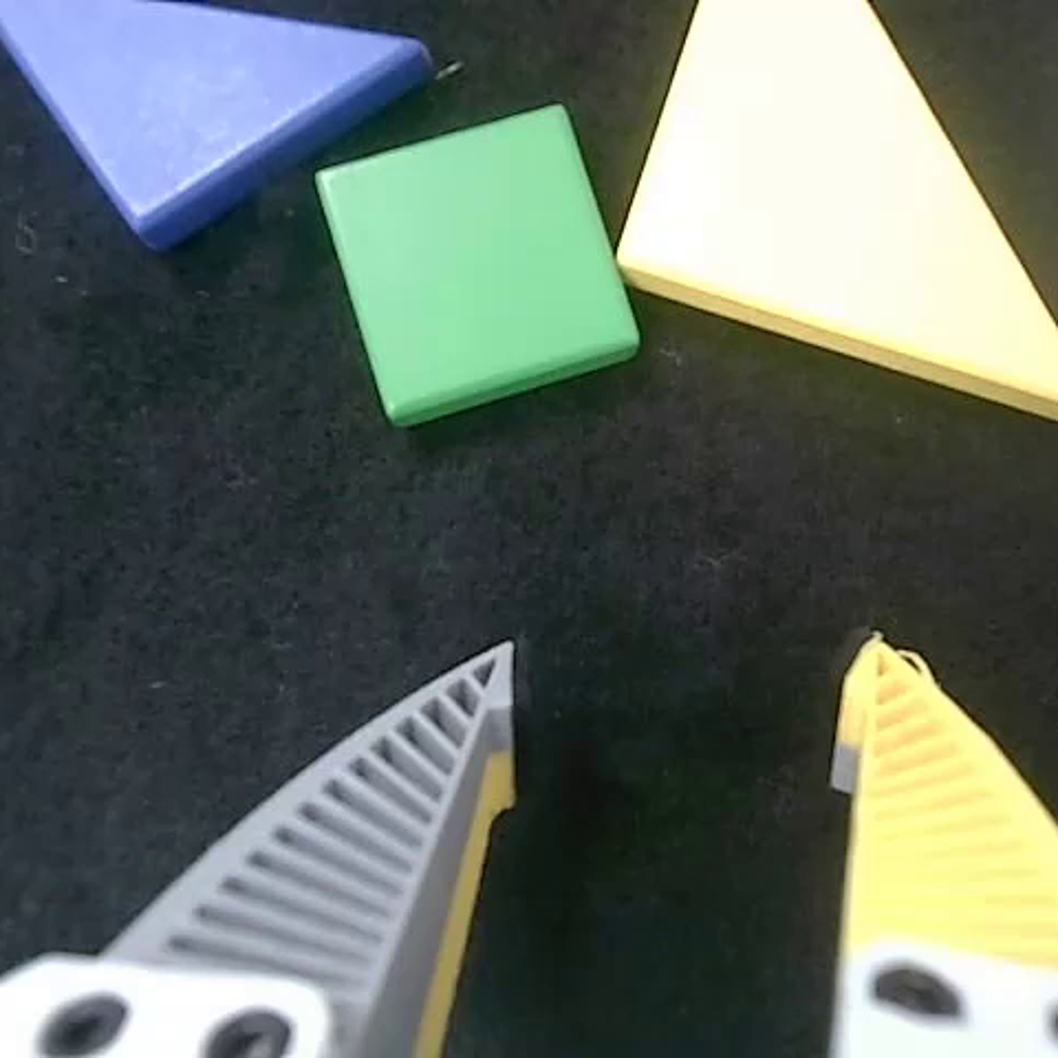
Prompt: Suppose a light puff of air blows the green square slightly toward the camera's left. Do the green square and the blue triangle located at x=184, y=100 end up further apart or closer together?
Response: closer together

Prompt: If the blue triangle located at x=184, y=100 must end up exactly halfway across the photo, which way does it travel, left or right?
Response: right

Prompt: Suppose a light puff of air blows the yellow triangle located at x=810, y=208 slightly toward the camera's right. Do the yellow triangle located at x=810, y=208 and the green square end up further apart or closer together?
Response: further apart

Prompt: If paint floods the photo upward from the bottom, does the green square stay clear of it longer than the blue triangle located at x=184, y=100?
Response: no

